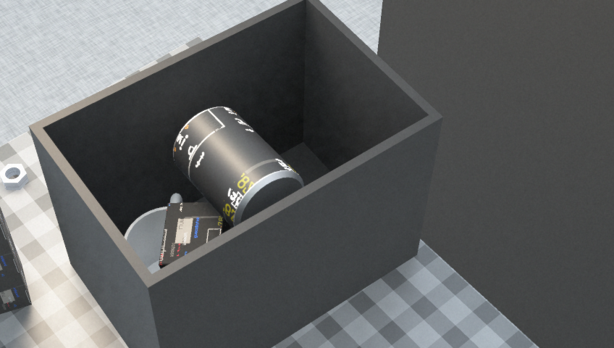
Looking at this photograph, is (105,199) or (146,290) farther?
(105,199)

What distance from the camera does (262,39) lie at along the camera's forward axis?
98.5 centimetres

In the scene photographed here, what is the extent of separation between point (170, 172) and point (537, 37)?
0.527m

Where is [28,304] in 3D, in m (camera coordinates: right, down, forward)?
(-0.279, 0.131, 1.021)

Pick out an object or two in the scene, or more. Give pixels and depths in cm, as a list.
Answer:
- nut (11, 172): 111.9 cm

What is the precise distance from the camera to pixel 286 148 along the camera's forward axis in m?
1.145

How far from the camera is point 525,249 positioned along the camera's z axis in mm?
1565

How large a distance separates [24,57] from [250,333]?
1.381 metres

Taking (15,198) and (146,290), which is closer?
(146,290)

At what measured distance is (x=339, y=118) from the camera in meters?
1.048

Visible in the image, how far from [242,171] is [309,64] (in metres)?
0.219

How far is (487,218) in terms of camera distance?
1.604 m

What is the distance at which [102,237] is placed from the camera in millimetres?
840

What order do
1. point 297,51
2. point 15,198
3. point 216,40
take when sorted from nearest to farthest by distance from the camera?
point 216,40, point 297,51, point 15,198

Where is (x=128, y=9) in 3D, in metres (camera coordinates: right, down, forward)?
(-0.394, -0.362, 2.251)

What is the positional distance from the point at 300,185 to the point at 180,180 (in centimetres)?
21.0

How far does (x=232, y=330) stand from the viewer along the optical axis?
92.2 cm

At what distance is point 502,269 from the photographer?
1.649 meters
